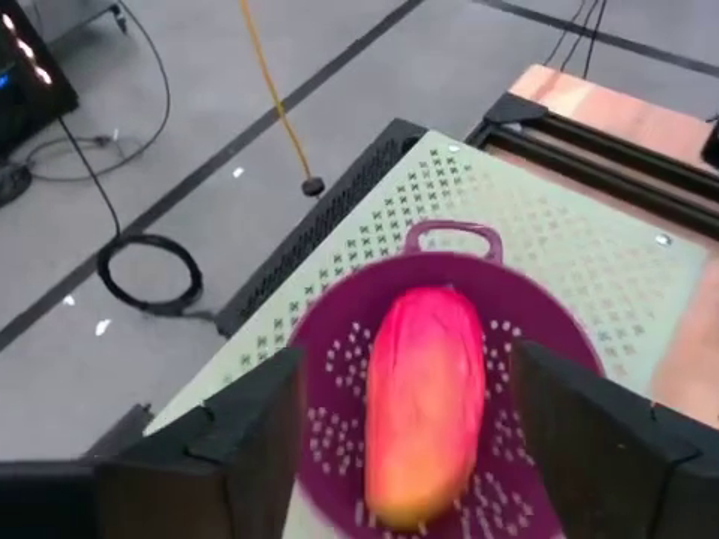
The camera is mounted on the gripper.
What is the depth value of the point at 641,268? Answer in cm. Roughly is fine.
Depth: 32 centimetres.
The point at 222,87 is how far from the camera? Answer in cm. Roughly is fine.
That's 204 centimetres.
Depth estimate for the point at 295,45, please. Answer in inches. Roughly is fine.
I'd say 86 inches.
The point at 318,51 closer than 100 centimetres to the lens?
No
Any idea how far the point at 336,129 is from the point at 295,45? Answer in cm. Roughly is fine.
I'd say 61 centimetres.
